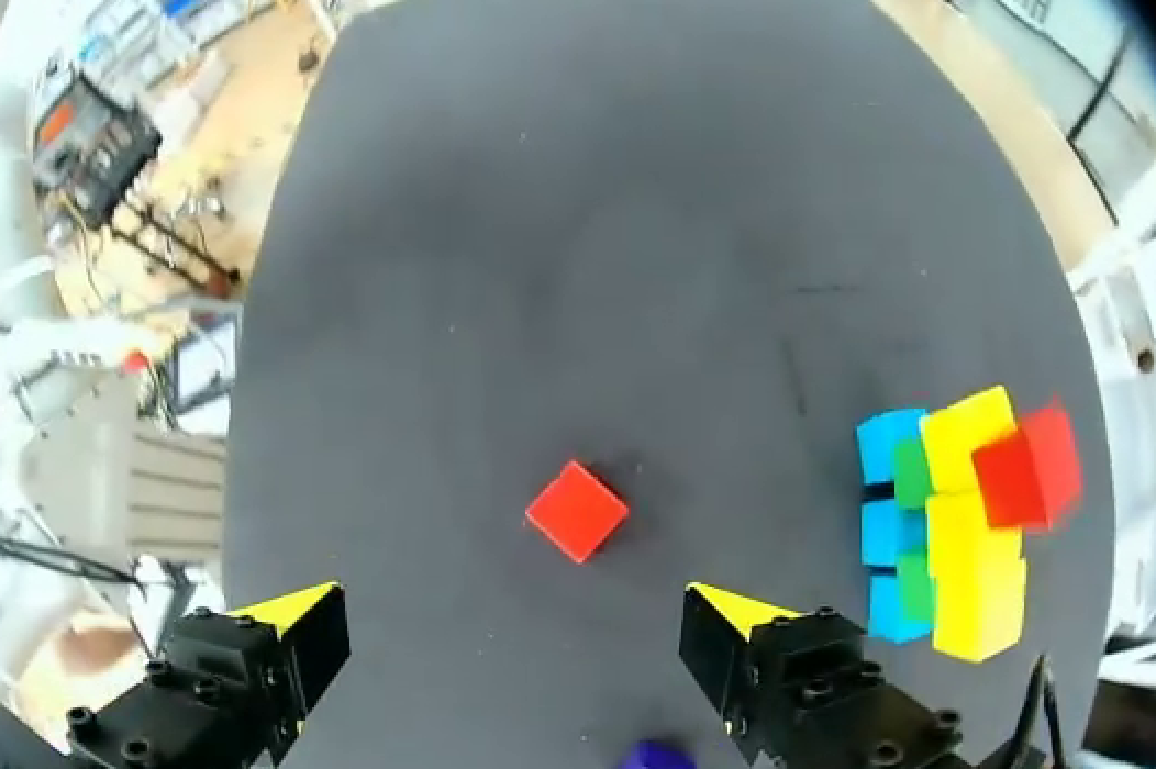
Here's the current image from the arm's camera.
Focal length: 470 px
1. Tell me the move, in the camera's own directions (left/right, up/down, forward/back), that brings the placed green cube near (908, 460) to where the red cube near (576, 510) is.
left: 14.1 cm / down: 1.8 cm / forward: 2.9 cm
2. Is the red cube near (576, 510) narrow enough relative to a 1.4 cm gripper opening?
nope
